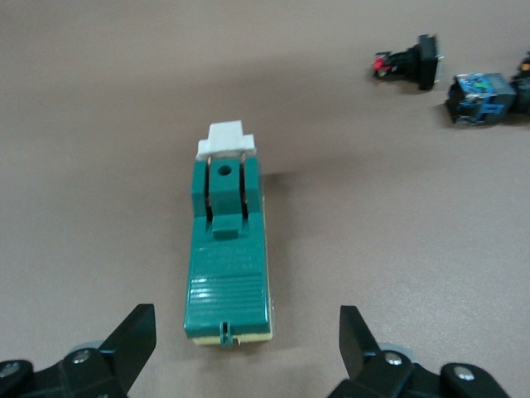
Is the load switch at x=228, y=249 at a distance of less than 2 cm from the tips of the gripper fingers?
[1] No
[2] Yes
1
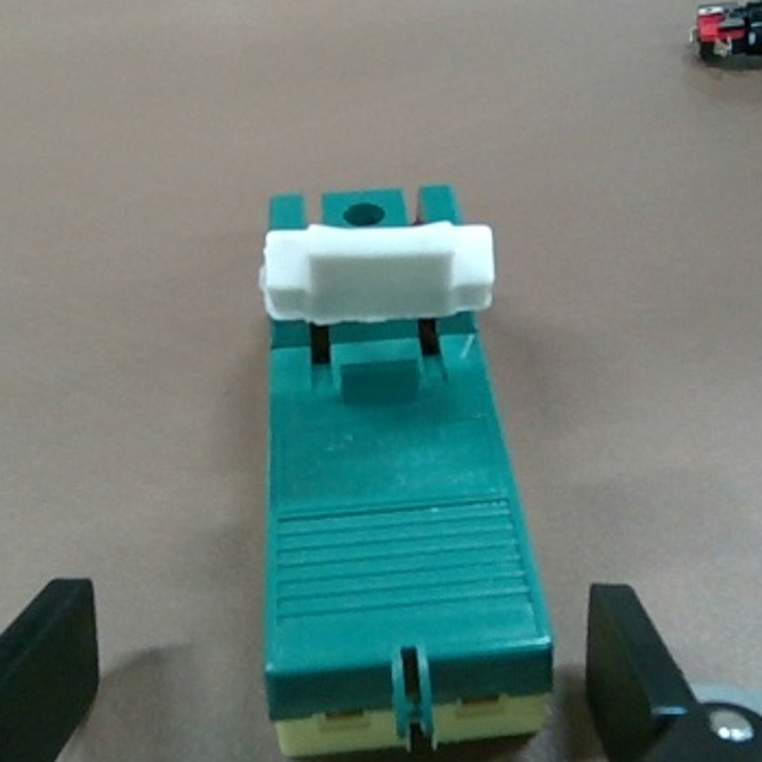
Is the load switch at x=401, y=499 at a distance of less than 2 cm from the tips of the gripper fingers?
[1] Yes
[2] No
2
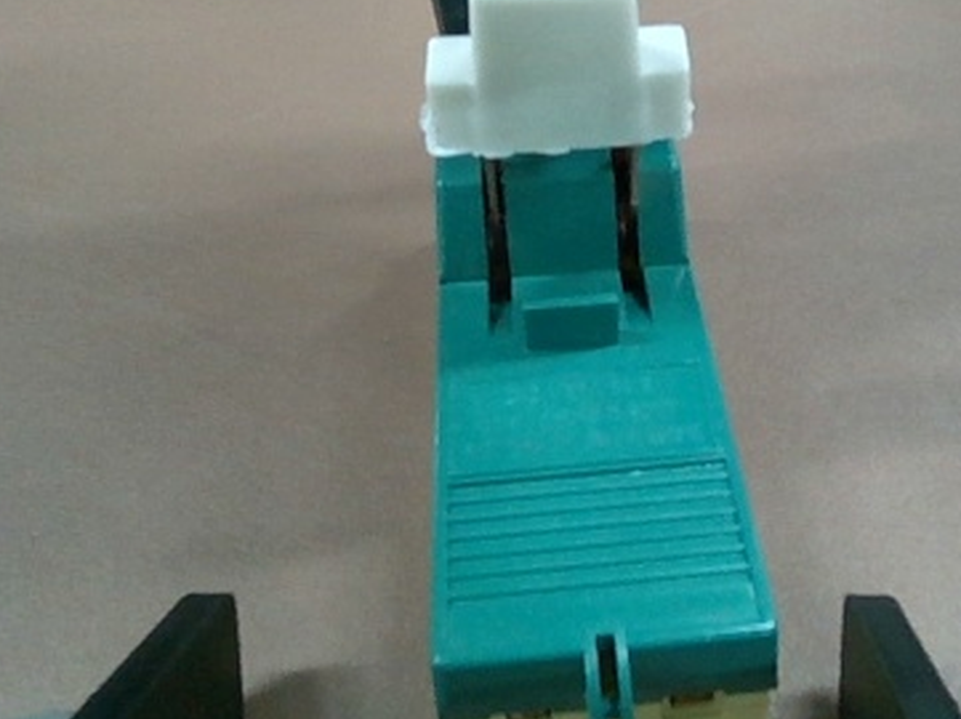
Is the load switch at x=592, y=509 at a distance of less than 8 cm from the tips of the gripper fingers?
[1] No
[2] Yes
2
